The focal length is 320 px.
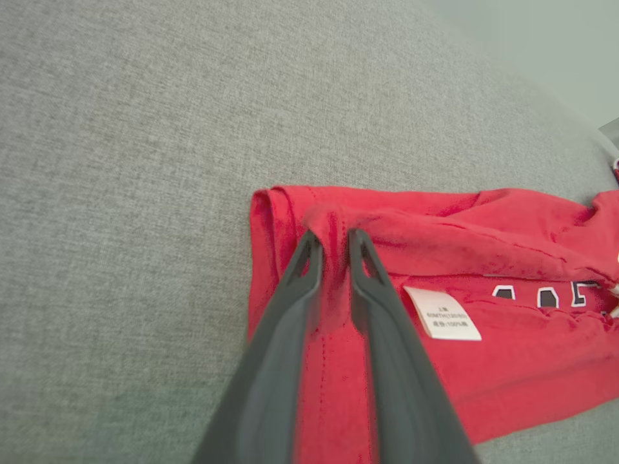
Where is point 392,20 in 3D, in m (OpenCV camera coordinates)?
(0.071, -0.181, 0.253)

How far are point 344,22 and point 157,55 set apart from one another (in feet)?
0.462

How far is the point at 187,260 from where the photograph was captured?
4.95 inches

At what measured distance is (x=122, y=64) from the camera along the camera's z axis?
0.137m

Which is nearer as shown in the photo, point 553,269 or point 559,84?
point 553,269

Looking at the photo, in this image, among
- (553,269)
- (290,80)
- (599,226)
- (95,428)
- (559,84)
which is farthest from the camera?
(559,84)

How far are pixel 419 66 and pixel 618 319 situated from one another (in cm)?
26.5

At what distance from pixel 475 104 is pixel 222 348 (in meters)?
0.277

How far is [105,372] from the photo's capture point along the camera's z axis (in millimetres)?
108

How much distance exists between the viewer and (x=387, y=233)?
0.151m

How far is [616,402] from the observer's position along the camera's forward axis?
0.234 metres

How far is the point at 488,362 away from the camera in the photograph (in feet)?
0.581

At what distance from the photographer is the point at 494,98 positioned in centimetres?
28.7

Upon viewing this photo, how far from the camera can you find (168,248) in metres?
0.124

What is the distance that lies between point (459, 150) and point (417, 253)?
107 mm

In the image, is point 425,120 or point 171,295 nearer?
point 171,295

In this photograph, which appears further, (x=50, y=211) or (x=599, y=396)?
(x=599, y=396)

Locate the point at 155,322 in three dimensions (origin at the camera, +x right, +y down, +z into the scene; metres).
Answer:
(-0.056, 0.033, 0.117)

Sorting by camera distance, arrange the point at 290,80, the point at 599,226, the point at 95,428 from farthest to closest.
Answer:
the point at 599,226 > the point at 290,80 > the point at 95,428

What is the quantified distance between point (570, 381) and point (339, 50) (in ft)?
0.922

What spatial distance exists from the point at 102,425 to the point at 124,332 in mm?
30

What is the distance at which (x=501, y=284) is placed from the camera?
0.198m

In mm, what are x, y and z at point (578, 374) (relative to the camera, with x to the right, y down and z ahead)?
(194, 104, 212)
